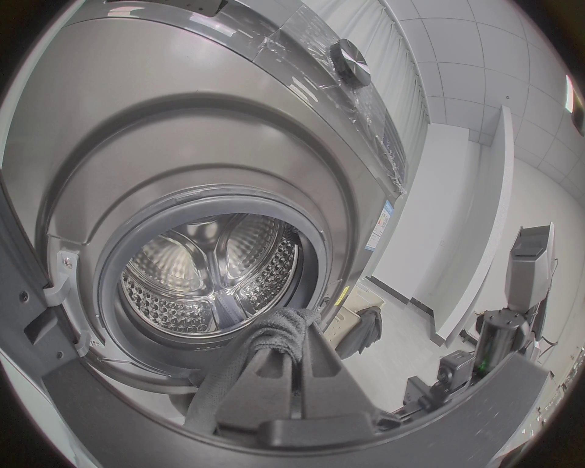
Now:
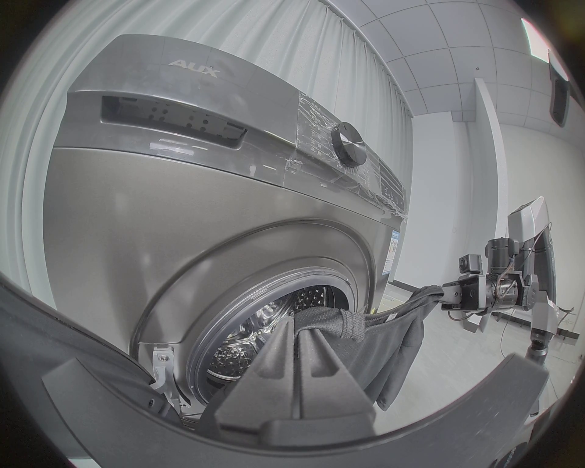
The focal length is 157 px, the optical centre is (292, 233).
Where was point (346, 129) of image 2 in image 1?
[349, 47]
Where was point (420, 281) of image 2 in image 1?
[397, 282]
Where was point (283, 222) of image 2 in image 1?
[245, 106]
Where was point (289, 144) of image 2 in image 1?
[272, 23]
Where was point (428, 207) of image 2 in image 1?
[422, 212]
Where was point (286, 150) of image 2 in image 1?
[269, 32]
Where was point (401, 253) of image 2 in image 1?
[385, 249]
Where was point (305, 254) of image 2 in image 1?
[270, 169]
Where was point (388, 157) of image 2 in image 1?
hidden
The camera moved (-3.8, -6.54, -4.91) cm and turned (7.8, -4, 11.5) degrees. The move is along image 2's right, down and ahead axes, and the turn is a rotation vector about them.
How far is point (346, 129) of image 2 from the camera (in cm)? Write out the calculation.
Same point in image 1: (349, 47)
Lens distortion: too large to triangulate
Depth by eye ~ 17.5 cm
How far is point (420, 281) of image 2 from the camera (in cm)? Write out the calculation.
Same point in image 1: (397, 282)
Lens distortion: too large to triangulate
Depth by eye ~ 185.7 cm
